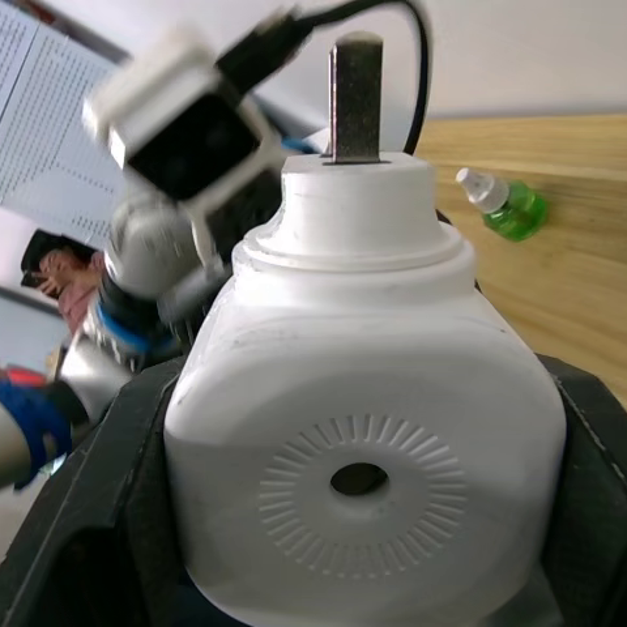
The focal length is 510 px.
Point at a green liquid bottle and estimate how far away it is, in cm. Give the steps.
Position in the image: (515, 212)
Opposite edges: (484, 218), (515, 180)
Size in the image = √((515 − 484)² + (218 − 180)²) = 49 px
True size ≈ 3.7 cm
Depth = focal length × true size / size in the image = 510 × 3.7 / 49 = 38.5 cm
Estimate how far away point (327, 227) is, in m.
0.067
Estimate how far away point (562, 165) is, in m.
0.431
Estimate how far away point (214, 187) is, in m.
0.178
